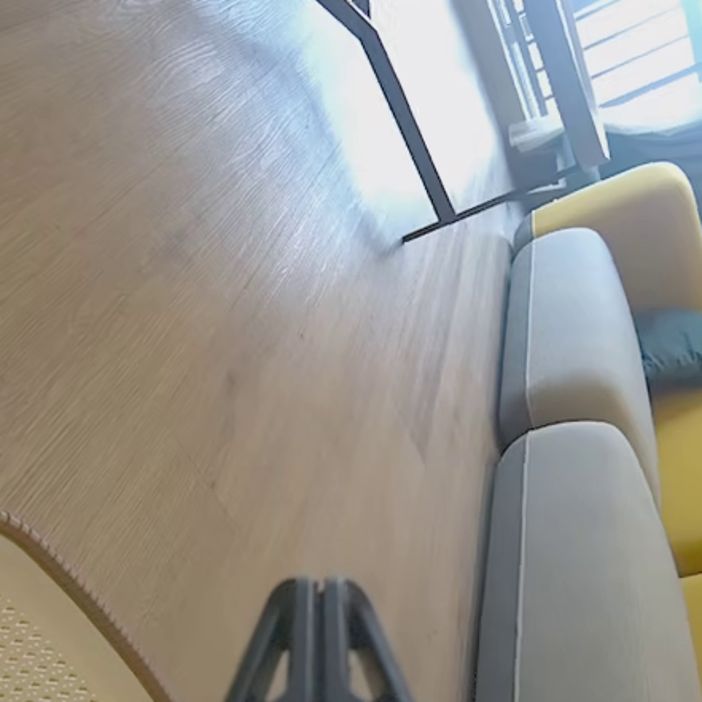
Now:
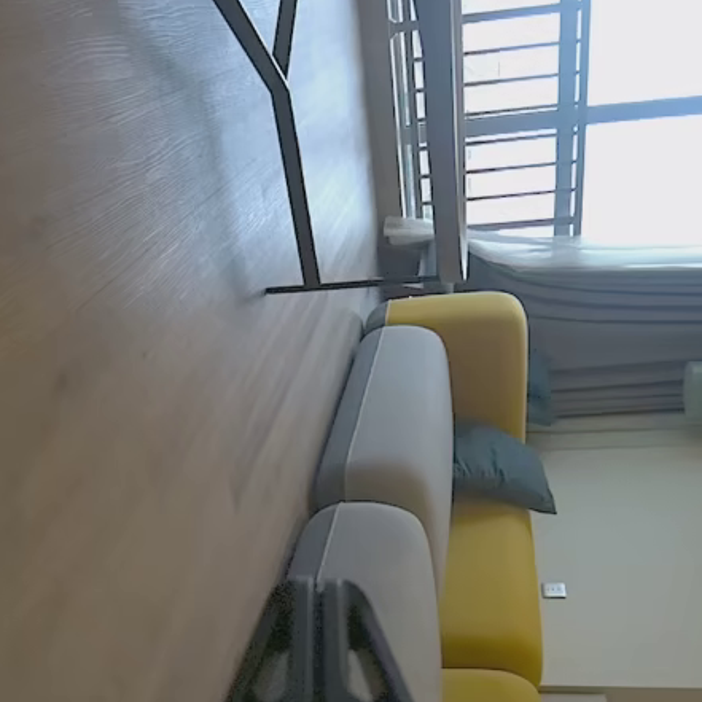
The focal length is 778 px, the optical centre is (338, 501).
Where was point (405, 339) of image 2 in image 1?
[559, 246]
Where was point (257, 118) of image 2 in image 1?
[352, 70]
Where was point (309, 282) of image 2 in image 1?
[444, 217]
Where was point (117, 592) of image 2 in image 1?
[332, 565]
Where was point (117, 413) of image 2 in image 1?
[290, 397]
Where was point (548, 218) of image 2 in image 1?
[688, 67]
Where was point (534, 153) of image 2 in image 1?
[653, 3]
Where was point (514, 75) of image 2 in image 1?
out of view
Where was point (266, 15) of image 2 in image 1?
out of view
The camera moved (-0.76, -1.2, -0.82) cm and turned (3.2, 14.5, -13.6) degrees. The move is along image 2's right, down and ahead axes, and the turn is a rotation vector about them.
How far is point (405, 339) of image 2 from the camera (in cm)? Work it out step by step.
Same point in image 1: (559, 246)
Lens distortion: small
Corrected for the turn = (559, 246) rotated by (-3.2, -14.5, 13.6) degrees = (401, 336)
Shift in x = 401 - 405 = -4 px, too small to triangulate
Estimated depth ≈ 284.1 cm
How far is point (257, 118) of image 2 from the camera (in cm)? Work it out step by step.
Same point in image 1: (352, 70)
Lens distortion: small
Corrected for the turn = (352, 70) rotated by (-3.2, -14.5, 13.6) degrees = (252, 112)
Shift in y = 112 - 118 = -6 px, too small to triangulate
Estimated depth ≈ 177.0 cm
